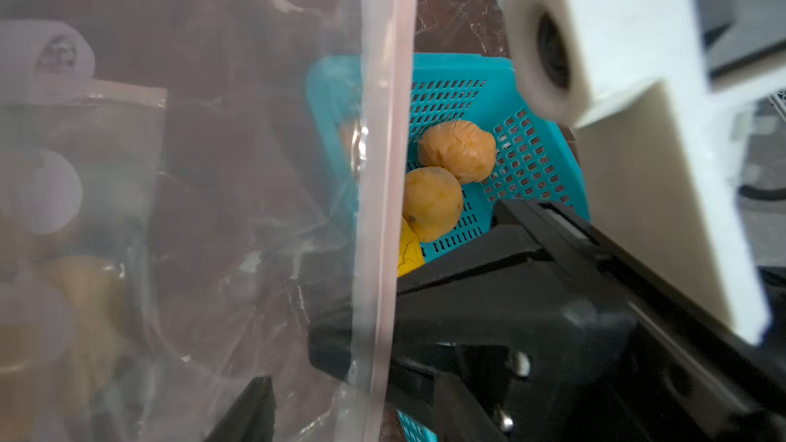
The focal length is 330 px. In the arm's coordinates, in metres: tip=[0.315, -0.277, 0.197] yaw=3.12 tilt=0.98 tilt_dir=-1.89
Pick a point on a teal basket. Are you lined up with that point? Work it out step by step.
Teal basket: pixel (461, 84)
Spot straight below the gripper: (349, 392)
Gap right in the image ≈ 0.155 m
Gap up in the image ≈ 0.253 m
Image right, in the arm's axes = (cos(yaw), sin(yaw)) = (cos(3.12), sin(3.12)) = (-1.000, 0.022)
Image up, in the arm's axes = (-sin(yaw), cos(yaw)) = (-0.022, -1.000)
Move = gap right × image right + gap up × image up = 0.155 × (-1.000, 0.022) + 0.253 × (-0.022, -1.000) = (-0.161, -0.250) m
Goal = tip + move = (0.315, -0.277) + (-0.161, -0.250) = (0.154, -0.527) m
Distance to move = √((-0.161)² + (-0.250)²) = 0.297 m
Lined up (within 0.02 m)? 0.297 ≥ 0.02, so no
